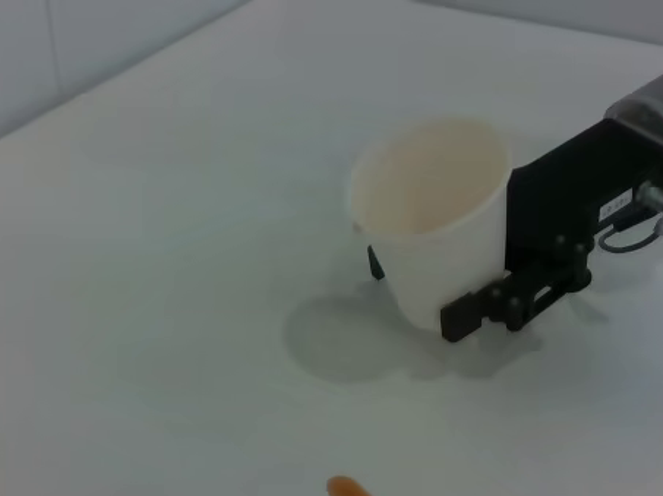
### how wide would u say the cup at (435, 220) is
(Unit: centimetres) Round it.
7 cm

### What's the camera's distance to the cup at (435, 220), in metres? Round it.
0.42 m

